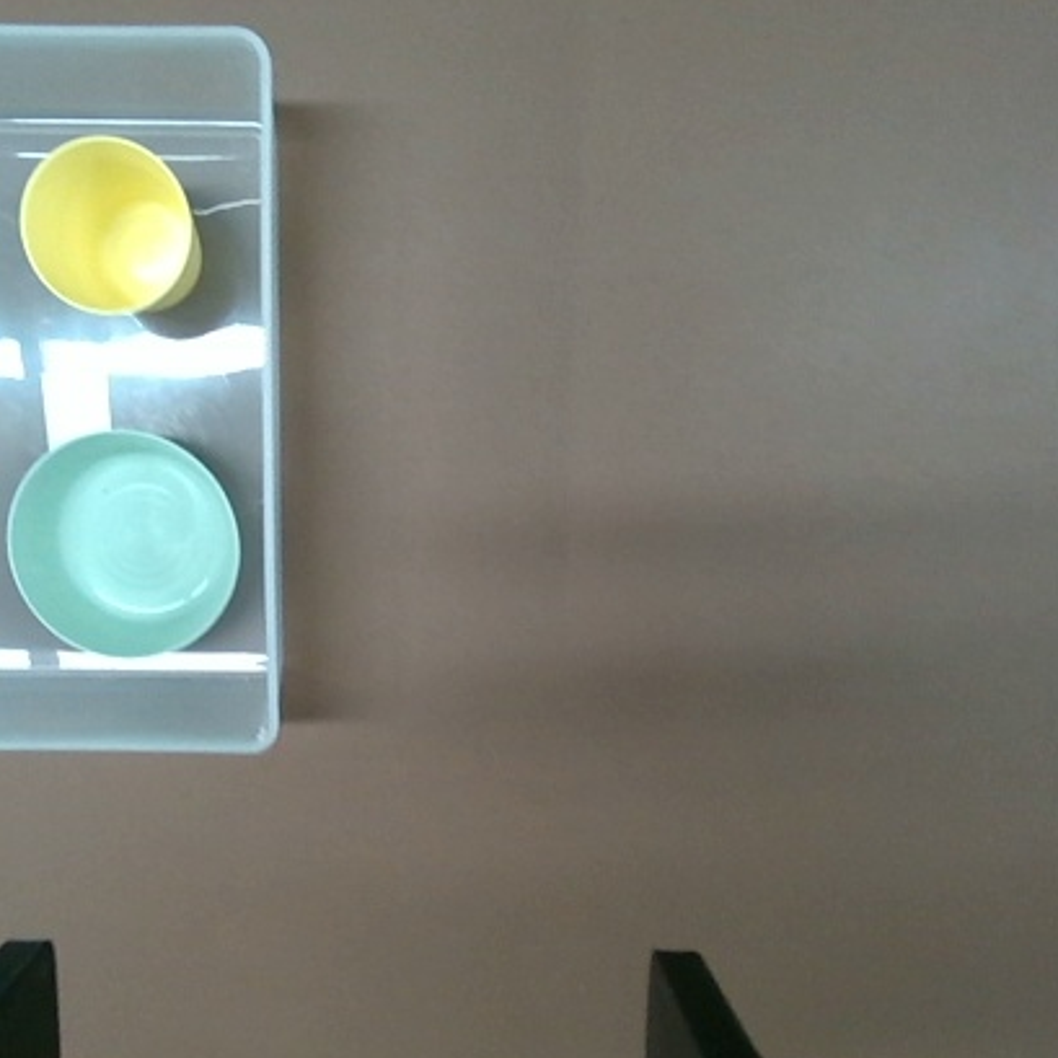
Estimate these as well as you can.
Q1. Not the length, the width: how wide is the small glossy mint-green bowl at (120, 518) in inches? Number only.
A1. 4.7

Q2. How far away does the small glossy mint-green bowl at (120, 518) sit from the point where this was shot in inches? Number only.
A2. 22.1

